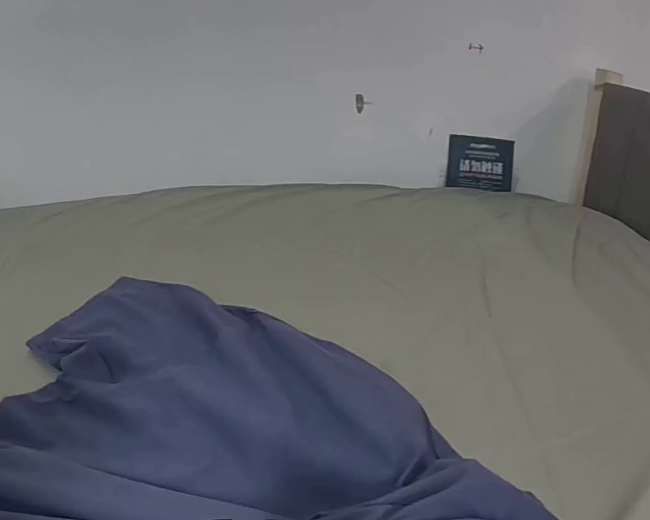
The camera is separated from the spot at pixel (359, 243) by 68.6 centimetres.
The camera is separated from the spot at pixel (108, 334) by 41.0 centimetres.
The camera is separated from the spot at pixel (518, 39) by 95.7 centimetres.
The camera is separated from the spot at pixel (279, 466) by 29.7 centimetres.
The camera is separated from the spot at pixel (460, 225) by 78.1 centimetres.
